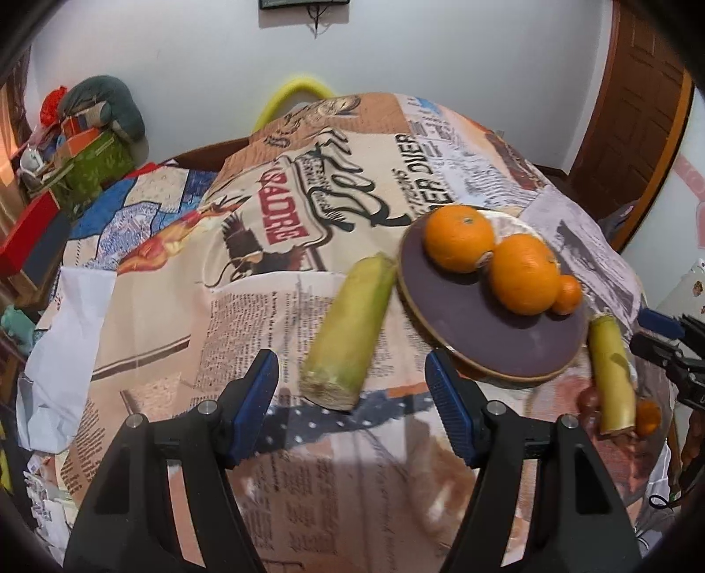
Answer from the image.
- Camera-to-dark round plate at <463, 318> range?
- The camera is 19.6 cm from the dark round plate at <463, 318>.
- Is pixel <390, 278> farther from the camera than pixel <291, 359>, or is it the other way around?
- Pixel <390, 278>, by depth.
- Let me know the depth of pixel <332, 333>.
- Roughly 15.4 cm from the viewpoint.
- How far into the scene is the small tangerine at <566, 294>, counting from the camera?
- Somewhere near 18.0 cm.
